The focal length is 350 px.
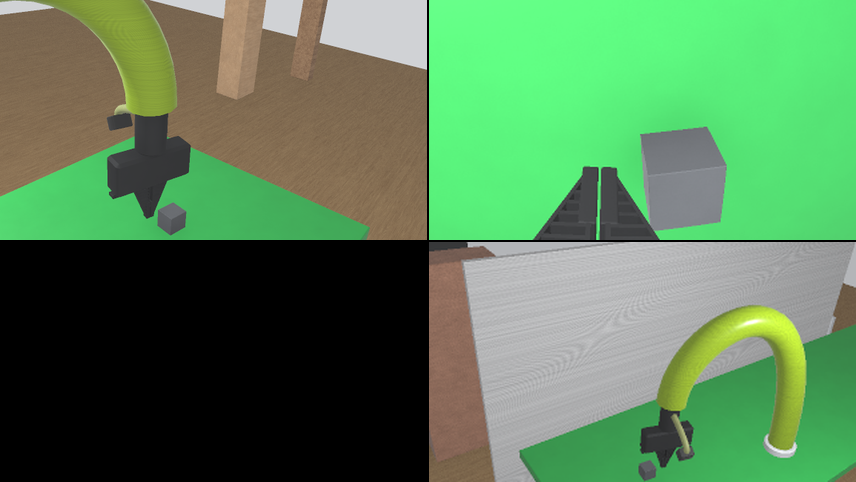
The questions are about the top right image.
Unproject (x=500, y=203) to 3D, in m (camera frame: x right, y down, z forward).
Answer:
(-0.078, 0.047, 0.182)

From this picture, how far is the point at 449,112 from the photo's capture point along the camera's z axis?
15.2 cm

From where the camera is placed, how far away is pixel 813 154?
0.618 feet

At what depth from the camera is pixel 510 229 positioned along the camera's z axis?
7.56 inches

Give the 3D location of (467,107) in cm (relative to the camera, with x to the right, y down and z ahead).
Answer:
(-8.2, -0.6, 15.2)

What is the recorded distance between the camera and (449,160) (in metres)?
0.17

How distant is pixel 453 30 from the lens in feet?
0.44

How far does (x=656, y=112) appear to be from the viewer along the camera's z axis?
0.540 feet

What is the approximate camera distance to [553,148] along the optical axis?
0.17m

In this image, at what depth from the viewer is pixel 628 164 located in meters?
0.18

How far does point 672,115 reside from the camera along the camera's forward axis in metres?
0.17
